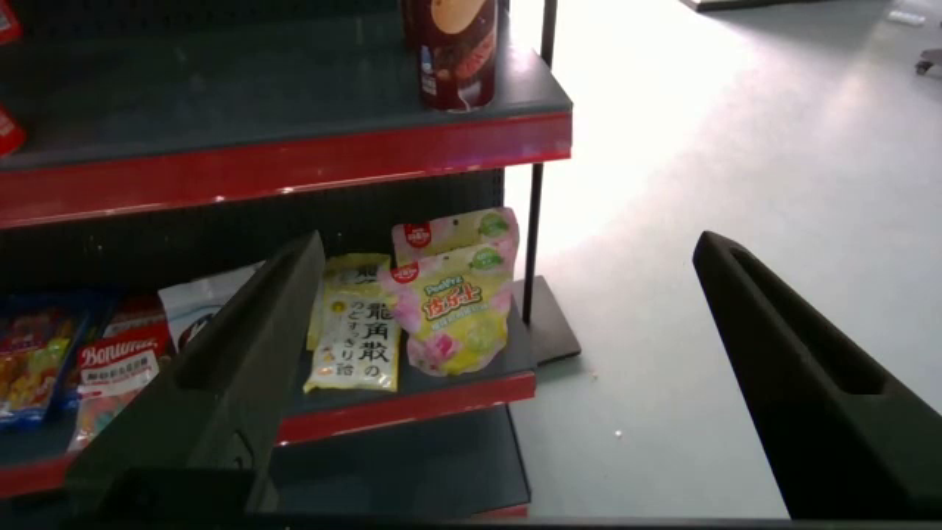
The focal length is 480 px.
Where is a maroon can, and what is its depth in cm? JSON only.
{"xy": [457, 22], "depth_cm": 35.4}
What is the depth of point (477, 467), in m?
1.039
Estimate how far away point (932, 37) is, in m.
3.045
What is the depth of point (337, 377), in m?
0.693
